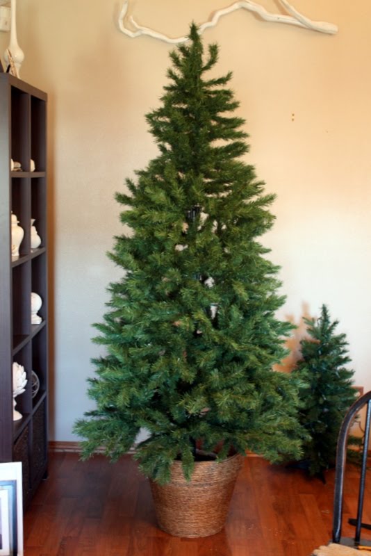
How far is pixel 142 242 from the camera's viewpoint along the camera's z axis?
265 cm

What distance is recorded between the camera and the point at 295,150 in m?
3.54

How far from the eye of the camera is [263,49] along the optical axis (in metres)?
3.47

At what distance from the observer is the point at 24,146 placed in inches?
113

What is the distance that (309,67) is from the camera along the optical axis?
137 inches

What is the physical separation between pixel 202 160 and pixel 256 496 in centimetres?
157

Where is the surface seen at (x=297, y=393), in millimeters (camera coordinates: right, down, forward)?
(428, 444, 2744)

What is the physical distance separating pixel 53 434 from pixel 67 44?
6.48 ft

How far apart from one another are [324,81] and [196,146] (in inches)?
45.2

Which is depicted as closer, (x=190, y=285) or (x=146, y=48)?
(x=190, y=285)

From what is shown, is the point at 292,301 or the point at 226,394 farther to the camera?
the point at 292,301

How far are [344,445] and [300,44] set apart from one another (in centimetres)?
218

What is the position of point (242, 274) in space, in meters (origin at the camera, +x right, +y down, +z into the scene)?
(0.21, -0.01, 2.65)

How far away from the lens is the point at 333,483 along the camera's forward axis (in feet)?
11.1

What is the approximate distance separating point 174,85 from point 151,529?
1777 millimetres

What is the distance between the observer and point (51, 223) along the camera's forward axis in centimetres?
361

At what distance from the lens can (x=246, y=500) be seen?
3215 mm

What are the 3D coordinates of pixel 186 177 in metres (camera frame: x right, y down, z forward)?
(0.00, -0.37, 2.65)

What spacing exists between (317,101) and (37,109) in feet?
4.44

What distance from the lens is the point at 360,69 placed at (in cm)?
348

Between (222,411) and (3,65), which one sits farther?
(3,65)
